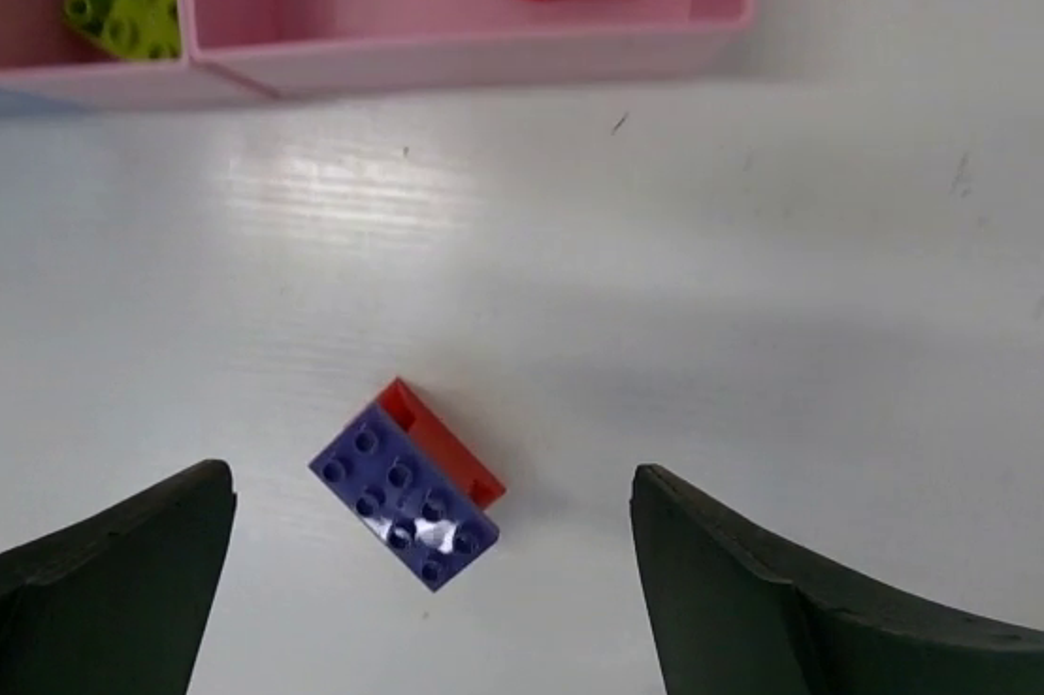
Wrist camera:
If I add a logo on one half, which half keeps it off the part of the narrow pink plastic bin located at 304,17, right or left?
Right.
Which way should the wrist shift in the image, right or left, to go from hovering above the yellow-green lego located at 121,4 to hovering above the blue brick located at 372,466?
Right.
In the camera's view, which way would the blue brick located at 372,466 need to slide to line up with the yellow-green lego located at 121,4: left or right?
Left.
